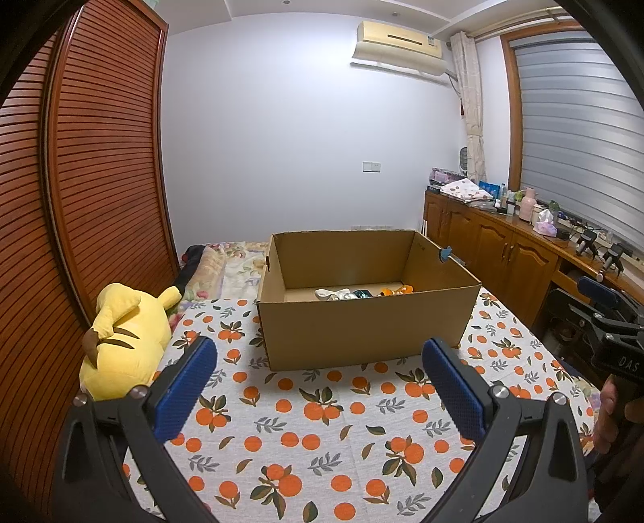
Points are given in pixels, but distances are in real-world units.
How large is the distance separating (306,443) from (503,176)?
7.384ft

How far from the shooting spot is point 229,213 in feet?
6.784

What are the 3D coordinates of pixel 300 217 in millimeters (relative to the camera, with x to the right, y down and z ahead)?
(-175, -449, 2189)

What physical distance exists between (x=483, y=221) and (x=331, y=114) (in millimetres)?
1478

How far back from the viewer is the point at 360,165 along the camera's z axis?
2.047 meters

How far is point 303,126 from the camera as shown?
182.8 centimetres

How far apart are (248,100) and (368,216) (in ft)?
4.996

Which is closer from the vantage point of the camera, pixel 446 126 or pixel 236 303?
pixel 236 303

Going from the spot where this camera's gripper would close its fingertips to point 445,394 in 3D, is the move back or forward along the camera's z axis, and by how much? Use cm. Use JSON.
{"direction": "back", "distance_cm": 4.9}

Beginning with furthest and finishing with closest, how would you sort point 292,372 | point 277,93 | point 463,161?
point 463,161 > point 277,93 > point 292,372

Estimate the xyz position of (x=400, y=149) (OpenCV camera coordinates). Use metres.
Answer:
(0.740, -1.085, 2.015)

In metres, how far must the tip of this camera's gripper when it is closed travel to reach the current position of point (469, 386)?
0.082

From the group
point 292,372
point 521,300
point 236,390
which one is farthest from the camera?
point 521,300

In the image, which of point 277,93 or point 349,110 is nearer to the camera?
point 277,93

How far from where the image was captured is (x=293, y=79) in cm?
162.0

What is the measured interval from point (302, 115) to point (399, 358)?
203.0 centimetres

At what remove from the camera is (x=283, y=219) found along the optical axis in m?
2.178

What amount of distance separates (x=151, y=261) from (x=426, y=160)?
2.348 metres

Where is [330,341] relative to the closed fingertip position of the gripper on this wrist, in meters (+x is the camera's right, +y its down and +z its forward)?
(0.013, 0.059, 0.171)

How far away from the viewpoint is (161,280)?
3.313ft

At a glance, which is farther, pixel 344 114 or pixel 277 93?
pixel 344 114

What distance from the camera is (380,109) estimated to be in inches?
71.92

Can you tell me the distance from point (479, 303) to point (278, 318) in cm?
43.1

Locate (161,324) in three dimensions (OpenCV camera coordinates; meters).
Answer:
(-0.437, 0.159, 0.566)

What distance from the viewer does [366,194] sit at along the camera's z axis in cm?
217.5

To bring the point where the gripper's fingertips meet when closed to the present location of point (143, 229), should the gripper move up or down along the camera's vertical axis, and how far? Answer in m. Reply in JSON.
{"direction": "up", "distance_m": 0.196}

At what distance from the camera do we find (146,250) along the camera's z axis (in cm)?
88.8
